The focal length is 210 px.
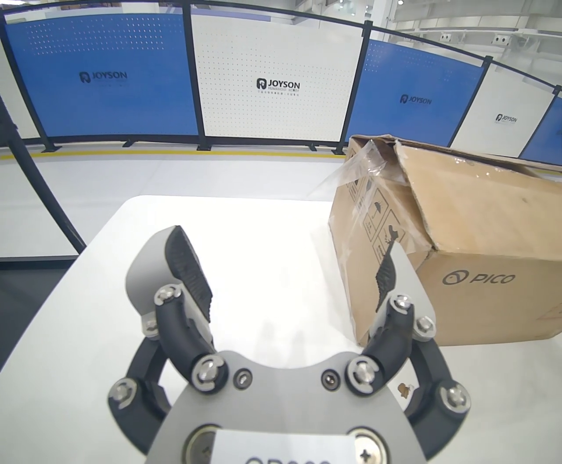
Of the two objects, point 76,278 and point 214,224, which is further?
point 214,224

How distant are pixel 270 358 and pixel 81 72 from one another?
250.5 cm

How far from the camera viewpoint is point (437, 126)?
88.29 inches

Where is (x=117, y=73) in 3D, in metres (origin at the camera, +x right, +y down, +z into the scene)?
(-1.361, -1.279, 1.567)

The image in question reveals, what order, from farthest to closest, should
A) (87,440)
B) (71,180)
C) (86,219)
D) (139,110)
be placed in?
(139,110), (71,180), (86,219), (87,440)

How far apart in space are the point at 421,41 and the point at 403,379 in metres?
2.71

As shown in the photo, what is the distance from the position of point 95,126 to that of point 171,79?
837 millimetres

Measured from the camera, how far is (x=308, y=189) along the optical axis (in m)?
1.66

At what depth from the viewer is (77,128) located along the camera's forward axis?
69.17 inches

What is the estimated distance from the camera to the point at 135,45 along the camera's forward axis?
4.857 feet

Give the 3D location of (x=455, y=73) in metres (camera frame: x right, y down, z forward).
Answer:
(1.677, -1.581, 1.918)

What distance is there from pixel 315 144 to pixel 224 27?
1.24m

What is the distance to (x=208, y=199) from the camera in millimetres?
433

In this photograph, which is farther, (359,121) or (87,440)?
(359,121)

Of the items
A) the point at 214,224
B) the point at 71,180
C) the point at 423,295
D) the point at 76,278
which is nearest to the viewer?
the point at 423,295

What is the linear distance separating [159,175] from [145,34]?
3.491 ft

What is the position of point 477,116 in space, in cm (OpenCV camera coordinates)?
(215.3, -130.4, 219.3)

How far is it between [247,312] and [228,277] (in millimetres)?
60

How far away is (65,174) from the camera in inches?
58.61

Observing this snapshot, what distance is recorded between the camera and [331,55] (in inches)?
68.09

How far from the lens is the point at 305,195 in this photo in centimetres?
159.0

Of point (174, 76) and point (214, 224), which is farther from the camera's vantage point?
point (174, 76)

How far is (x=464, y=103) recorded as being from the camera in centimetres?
211.1
